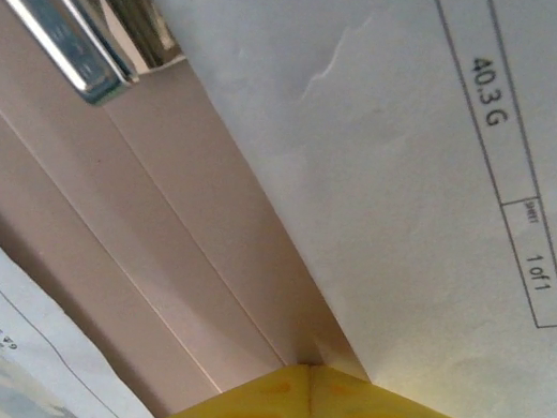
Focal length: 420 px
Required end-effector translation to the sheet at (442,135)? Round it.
2 cm right, 6 cm up and 1 cm back
